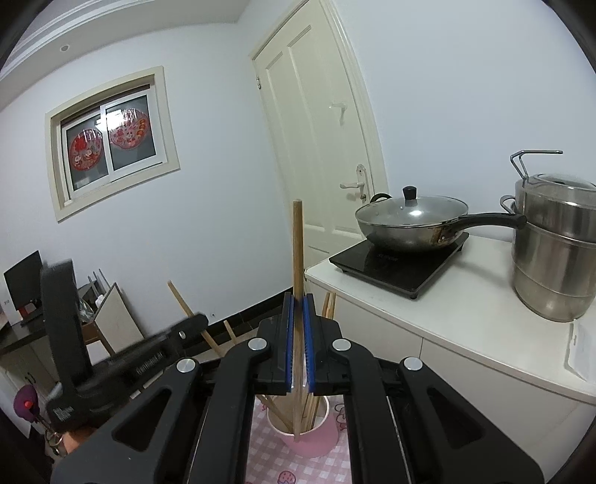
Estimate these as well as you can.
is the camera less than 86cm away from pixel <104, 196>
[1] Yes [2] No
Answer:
2
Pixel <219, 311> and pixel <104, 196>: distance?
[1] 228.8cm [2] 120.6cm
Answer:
2
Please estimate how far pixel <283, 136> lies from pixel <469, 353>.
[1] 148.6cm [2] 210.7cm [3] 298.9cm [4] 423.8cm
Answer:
1
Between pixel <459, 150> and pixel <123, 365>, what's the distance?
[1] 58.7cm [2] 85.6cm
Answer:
2
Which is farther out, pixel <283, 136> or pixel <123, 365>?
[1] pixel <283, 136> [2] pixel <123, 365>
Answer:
1
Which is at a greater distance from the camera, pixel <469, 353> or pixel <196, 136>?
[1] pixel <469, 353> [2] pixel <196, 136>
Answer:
2
